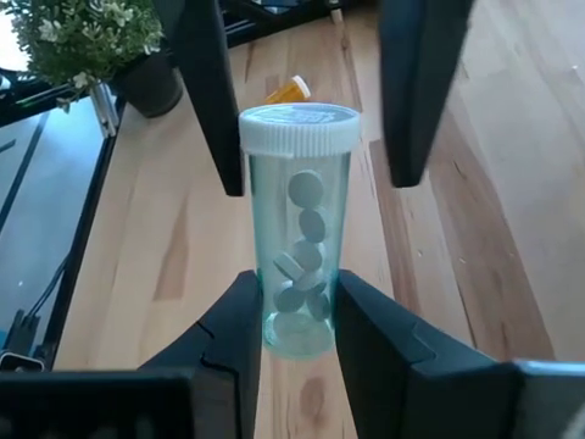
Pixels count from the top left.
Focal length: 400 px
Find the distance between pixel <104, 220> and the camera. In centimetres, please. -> 43.2
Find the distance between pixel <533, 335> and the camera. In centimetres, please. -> 26.2
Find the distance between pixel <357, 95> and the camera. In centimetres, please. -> 41.2
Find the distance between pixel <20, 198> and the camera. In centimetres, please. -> 186.3
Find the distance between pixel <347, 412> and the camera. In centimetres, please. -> 26.8
